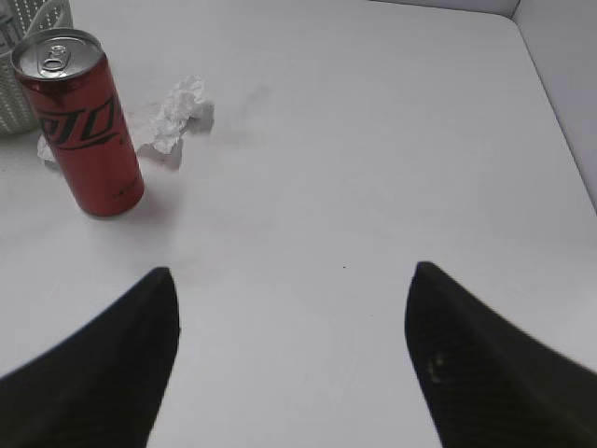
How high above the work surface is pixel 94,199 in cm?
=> 2.6cm
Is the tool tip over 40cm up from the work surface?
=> no
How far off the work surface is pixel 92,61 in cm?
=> 13.9cm
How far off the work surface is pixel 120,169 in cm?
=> 5.1cm
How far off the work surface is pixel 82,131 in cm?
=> 9.7cm
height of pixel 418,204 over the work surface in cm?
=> 0.0cm
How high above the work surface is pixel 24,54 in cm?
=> 14.0cm
